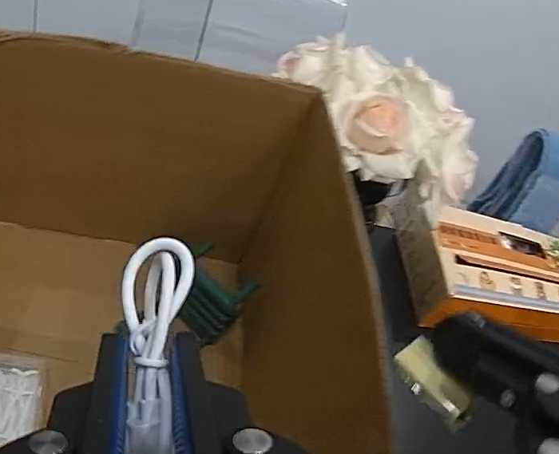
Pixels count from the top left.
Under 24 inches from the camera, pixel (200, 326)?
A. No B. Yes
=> B
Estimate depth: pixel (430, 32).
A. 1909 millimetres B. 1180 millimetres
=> B
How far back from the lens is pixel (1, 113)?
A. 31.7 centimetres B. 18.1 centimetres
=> A
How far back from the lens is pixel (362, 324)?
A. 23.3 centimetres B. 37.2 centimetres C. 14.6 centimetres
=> A
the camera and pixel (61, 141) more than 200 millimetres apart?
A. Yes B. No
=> A
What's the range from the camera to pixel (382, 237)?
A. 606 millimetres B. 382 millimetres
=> A
